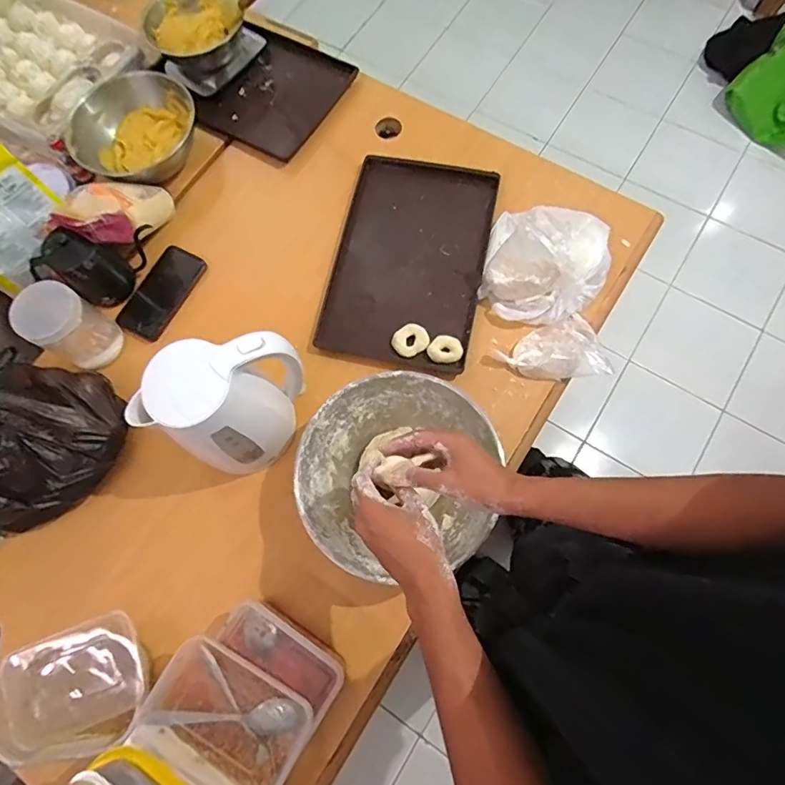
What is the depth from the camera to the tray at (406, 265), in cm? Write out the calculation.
Edges: (427, 162), (387, 364)
Physical size parallel to the image plane ≈ 34.4 cm
Apparent size = √((427 - 387)² + (364 - 162)²) = 206 px
Focal length ≈ 490 px
Distance from the camera = focal length × physical size / apparent size = 490 × 34.4 / 206 = 81.8 cm
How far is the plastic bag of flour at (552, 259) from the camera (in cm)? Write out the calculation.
Edges: (484, 265), (610, 265)
Physical size parallel to the image plane ≈ 19.3 cm
Apparent size = 610 - 484 = 126 px
Distance from the camera = focal length × physical size / apparent size = 490 × 19.3 / 126 = 75.1 cm
